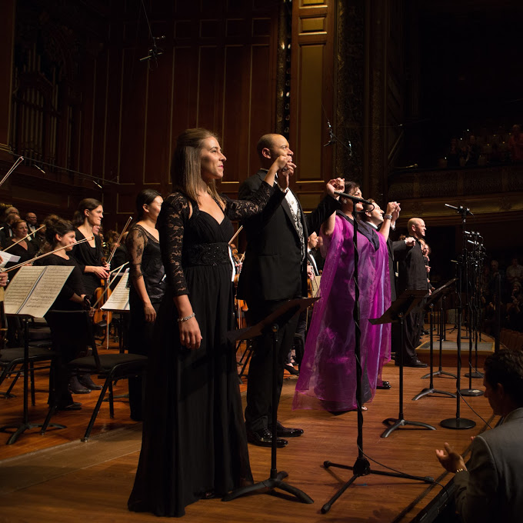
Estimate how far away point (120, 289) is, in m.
4.496
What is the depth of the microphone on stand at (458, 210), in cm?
469.1
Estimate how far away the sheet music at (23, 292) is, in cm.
349.6
